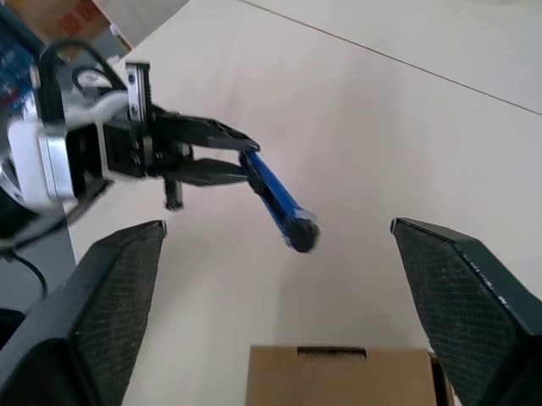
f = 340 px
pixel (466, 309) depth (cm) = 6.7
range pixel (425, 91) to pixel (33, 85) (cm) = 28.5
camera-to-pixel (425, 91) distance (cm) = 28.5
